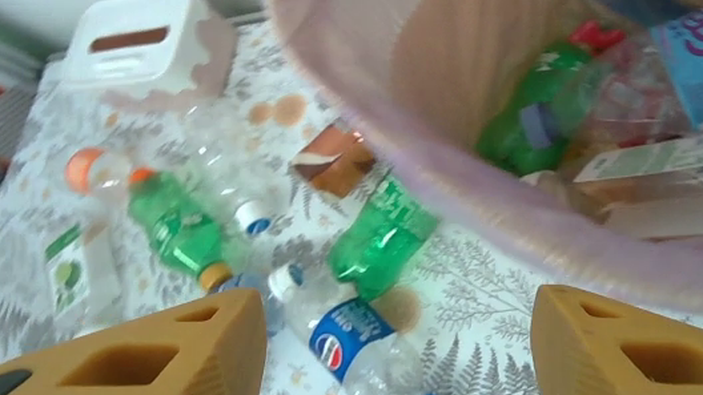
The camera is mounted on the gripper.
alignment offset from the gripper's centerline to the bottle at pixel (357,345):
3.0 cm left, 25.7 cm down
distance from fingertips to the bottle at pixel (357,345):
33.5 cm
